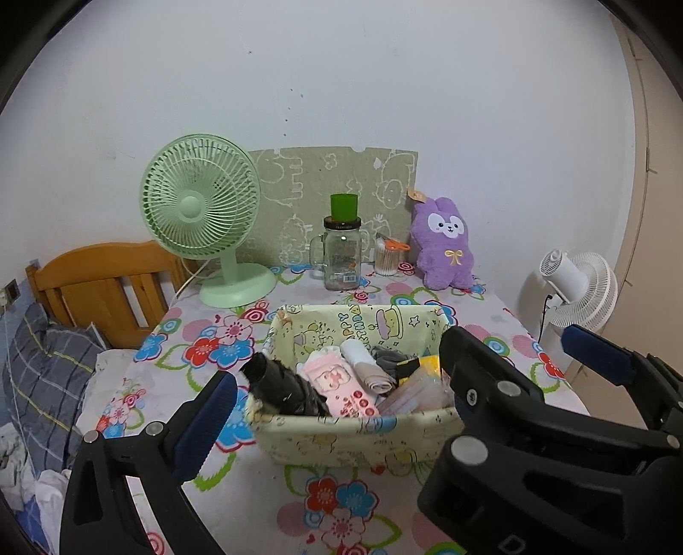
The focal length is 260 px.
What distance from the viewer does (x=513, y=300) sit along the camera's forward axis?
77.6 centimetres

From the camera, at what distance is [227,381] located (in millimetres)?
100

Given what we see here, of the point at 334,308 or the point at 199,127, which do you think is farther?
the point at 199,127

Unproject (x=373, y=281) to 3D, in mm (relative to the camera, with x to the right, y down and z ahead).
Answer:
(63, -36, 570)

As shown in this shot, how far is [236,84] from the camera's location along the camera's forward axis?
402mm

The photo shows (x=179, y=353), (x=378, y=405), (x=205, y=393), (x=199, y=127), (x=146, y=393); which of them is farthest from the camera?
(x=199, y=127)

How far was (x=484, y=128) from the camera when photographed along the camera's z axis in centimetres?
49.2

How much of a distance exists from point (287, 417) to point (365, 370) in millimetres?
95

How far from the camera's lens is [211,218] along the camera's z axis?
35.1 centimetres

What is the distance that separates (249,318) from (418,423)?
357mm

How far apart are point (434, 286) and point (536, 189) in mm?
487

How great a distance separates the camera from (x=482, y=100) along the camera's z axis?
1.477 ft

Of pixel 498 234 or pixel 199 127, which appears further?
pixel 498 234

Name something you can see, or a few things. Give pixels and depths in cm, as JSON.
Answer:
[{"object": "cotton-swab pot", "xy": [388, 255], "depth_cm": 56.7}, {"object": "pink sock", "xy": [341, 384], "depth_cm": 25.2}, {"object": "white-and-beige roll", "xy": [366, 366], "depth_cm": 25.1}, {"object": "green desk fan", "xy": [205, 213], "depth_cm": 34.2}, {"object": "purple plush bunny", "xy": [444, 243], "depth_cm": 52.1}, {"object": "pale yellow cartoon-print fabric basket", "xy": [354, 439], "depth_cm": 18.7}]

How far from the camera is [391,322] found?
0.308m

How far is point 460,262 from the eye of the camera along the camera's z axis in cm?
52.0

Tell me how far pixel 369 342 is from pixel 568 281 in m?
0.645

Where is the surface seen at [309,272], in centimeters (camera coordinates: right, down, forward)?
(-8.2, -6.0, 60.6)
